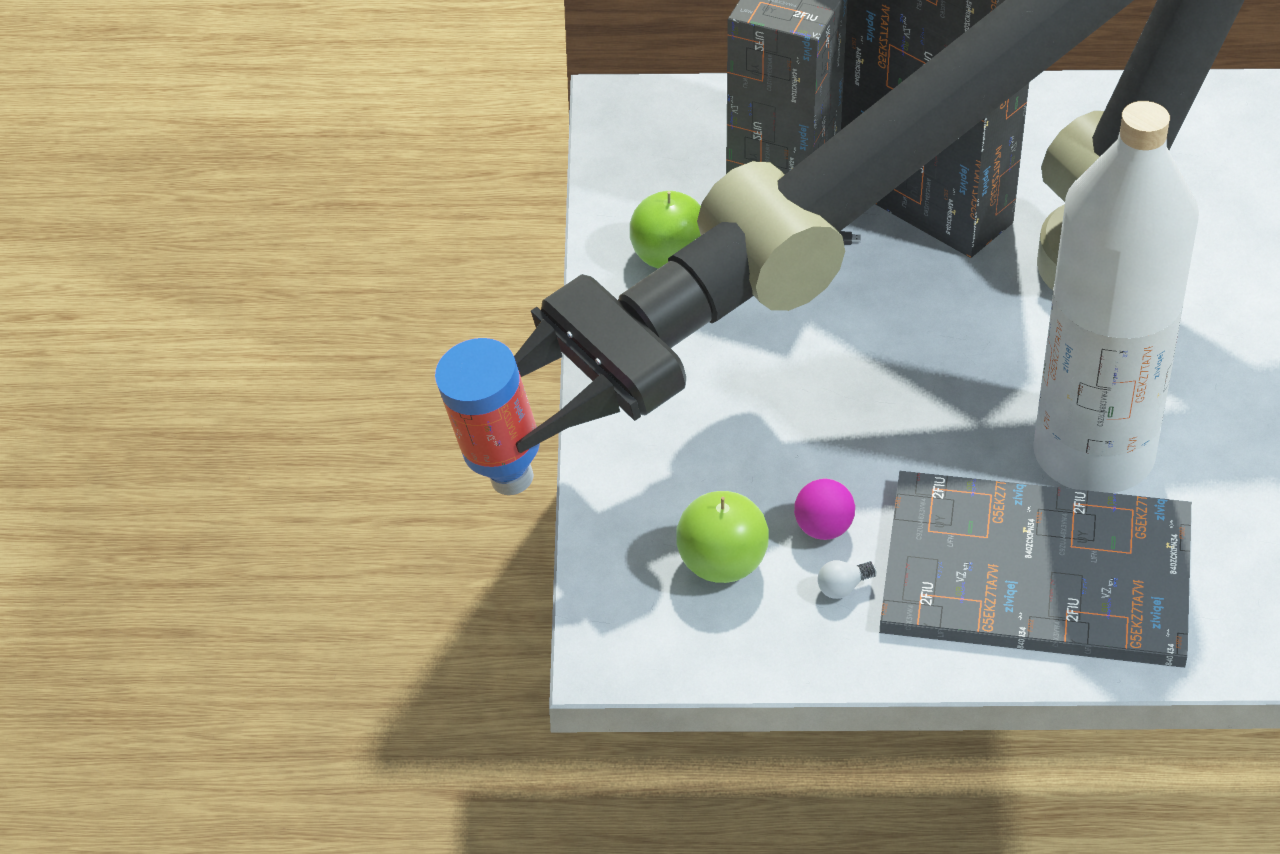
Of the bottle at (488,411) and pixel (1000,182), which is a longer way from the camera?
Pixel (1000,182).
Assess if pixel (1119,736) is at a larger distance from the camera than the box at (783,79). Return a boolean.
True
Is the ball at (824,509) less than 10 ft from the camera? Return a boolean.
True
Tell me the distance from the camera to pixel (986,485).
Roughly 6.4 ft.
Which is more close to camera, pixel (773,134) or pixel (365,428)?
Pixel (773,134).
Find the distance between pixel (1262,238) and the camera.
Roughly 7.0 ft.
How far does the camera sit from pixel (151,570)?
Roughly 9.0 ft.
